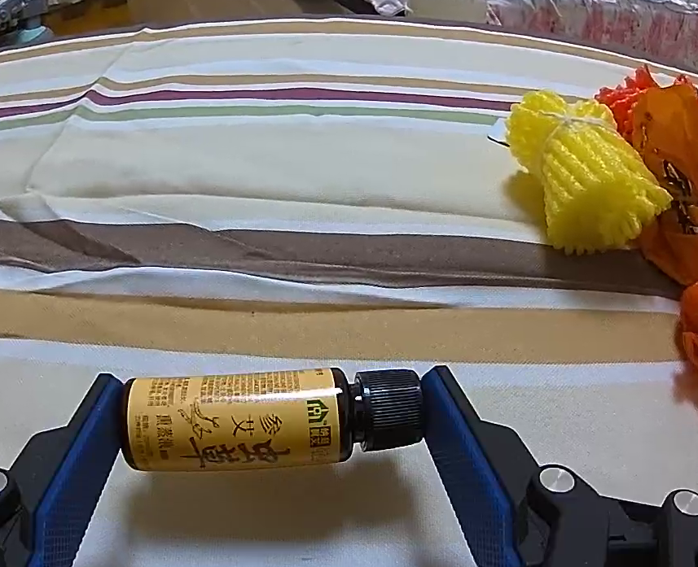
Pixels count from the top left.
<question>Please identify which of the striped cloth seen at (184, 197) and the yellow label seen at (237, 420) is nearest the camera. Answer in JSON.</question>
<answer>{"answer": "yellow label"}</answer>
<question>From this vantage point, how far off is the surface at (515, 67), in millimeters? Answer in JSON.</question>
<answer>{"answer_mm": 319}</answer>
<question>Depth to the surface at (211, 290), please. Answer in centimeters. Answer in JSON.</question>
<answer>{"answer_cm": 17.3}</answer>
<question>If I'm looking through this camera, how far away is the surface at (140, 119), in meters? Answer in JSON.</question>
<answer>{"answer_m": 0.247}</answer>
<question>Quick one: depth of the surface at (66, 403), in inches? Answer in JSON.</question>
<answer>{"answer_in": 5.4}</answer>
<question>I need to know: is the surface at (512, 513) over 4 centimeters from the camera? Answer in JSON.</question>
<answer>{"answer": true}</answer>
